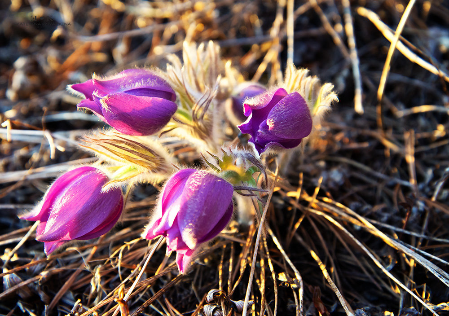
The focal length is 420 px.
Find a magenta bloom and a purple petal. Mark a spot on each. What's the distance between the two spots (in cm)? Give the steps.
Magenta bloom: at (130, 100), depth: about 14.9 cm
Purple petal: at (81, 208), depth: about 14.9 cm
Gap across the image: about 4.2 cm
Depth gap = 14.9 - 14.9 = 0.0 cm
Total distance = sqrt(gap across the image^2 + depth gap^2) = sqrt(4.2^2 + 0.0^2) = 4.2 cm
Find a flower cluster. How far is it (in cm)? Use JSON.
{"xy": [153, 159], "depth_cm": 16.4}
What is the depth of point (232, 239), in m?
0.185
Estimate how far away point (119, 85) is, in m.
0.156
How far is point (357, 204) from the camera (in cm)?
20.0
